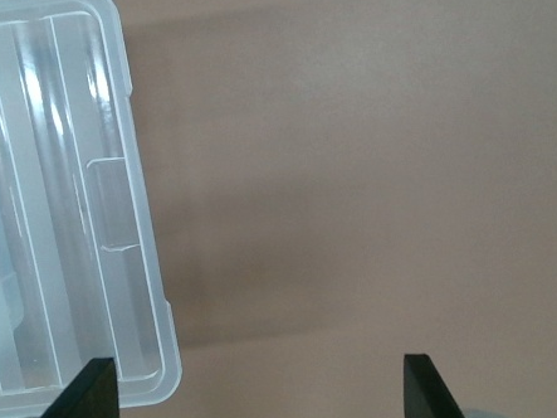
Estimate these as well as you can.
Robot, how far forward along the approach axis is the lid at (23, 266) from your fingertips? 13 inches
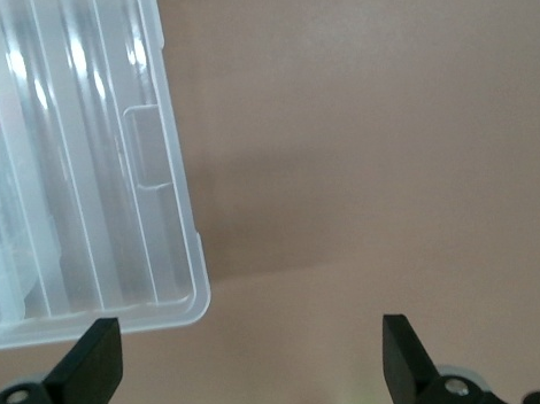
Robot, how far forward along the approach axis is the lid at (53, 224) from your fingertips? 14 inches
